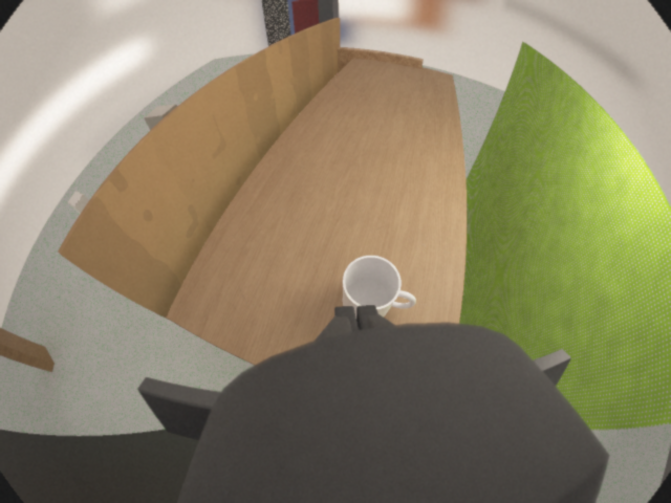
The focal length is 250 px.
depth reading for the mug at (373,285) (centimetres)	48
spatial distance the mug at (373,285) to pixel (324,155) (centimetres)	41
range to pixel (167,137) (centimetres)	42
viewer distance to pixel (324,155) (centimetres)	67
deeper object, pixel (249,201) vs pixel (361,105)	pixel (361,105)
